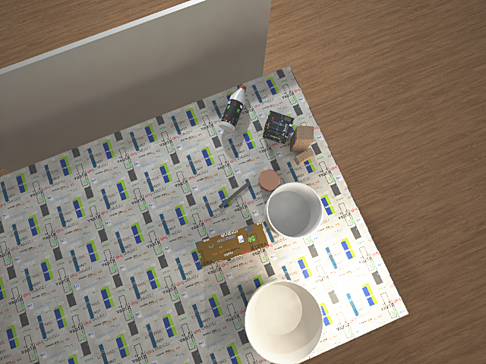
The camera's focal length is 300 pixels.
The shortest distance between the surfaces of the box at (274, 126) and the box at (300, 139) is 0.6 in.
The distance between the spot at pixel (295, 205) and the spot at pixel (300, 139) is 10.6 in.
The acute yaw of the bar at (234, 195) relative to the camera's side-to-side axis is 40 deg.
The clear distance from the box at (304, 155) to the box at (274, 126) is 2.9 in.
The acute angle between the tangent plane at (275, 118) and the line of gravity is 90 deg.
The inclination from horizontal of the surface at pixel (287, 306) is 0 deg.
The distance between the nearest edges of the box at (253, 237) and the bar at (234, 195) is 3.9 in.
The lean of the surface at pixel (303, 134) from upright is 90 deg.
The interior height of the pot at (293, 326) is 6.2 in.
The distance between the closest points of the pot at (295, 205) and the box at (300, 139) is 6.2 in.
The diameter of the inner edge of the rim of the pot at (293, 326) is 9.9 in.
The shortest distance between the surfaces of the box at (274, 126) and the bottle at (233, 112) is 4.5 in.
